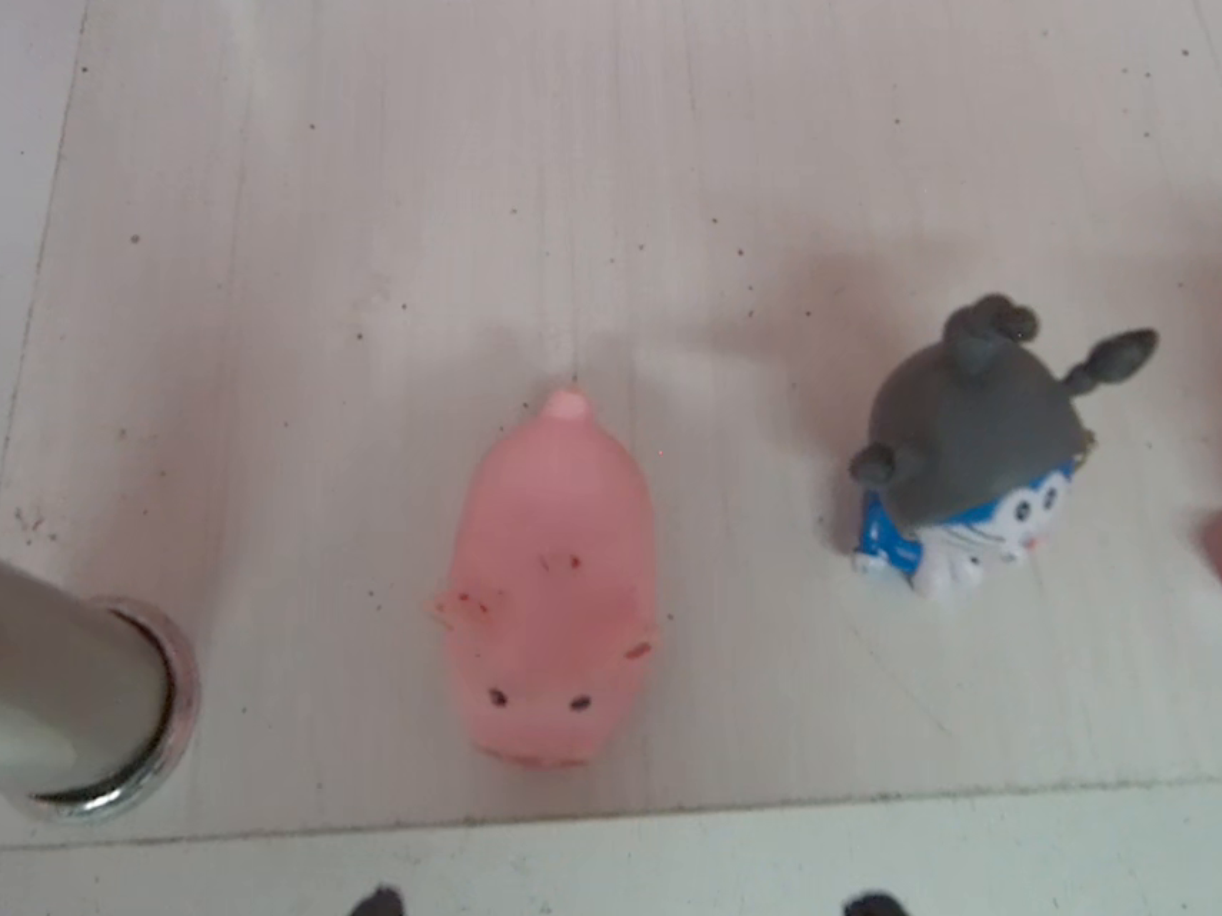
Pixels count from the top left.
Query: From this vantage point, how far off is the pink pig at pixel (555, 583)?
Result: 0.134 meters
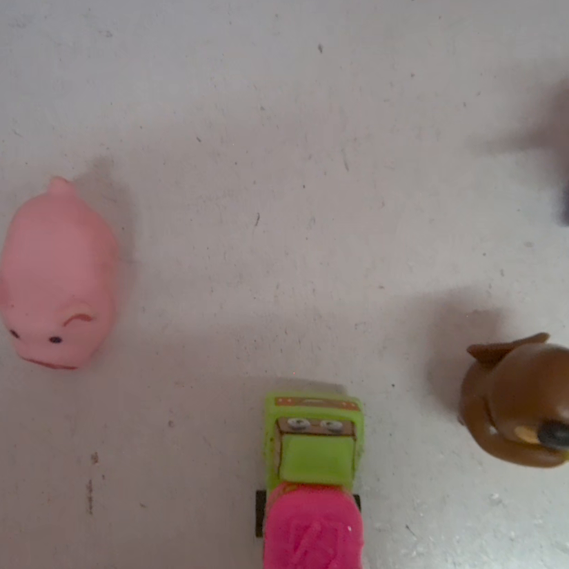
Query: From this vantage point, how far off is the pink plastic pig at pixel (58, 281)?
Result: 0.125 meters
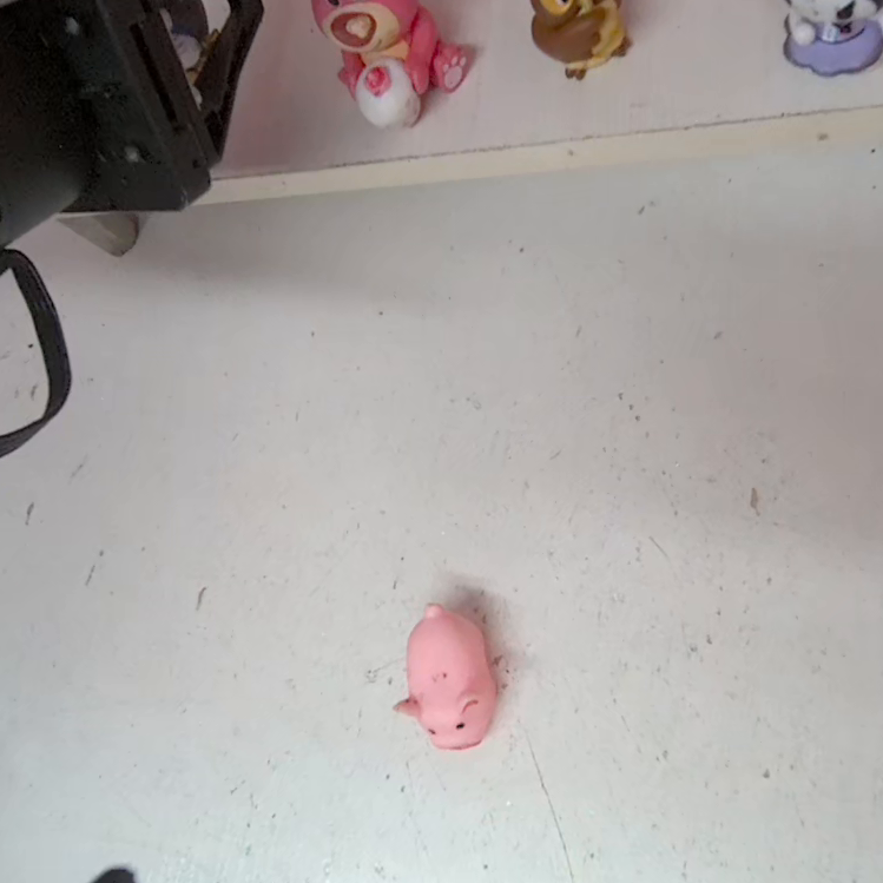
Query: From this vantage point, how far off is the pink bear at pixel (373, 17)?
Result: 0.271 meters
